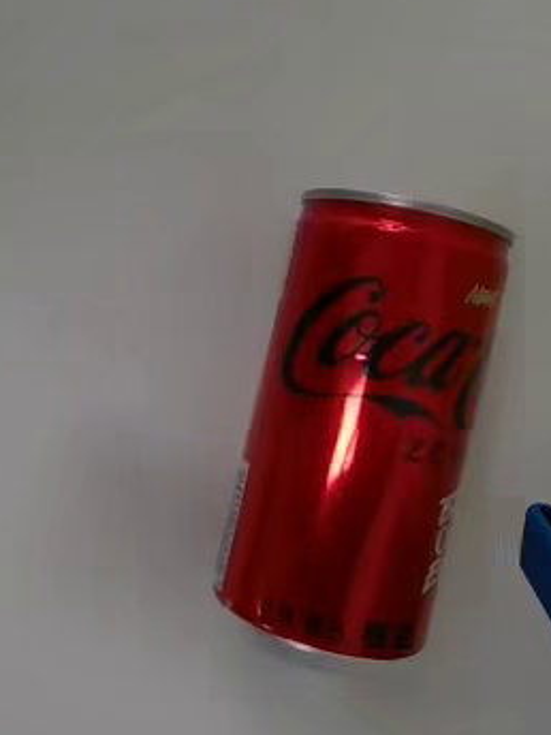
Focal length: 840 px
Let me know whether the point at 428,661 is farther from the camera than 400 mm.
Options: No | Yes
No
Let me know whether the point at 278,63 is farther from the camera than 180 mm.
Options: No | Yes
Yes
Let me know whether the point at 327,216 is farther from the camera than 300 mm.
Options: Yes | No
No
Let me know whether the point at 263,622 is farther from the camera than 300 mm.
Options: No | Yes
No
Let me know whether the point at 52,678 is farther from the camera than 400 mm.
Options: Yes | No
No
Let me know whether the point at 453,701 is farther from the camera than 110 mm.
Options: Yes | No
Yes
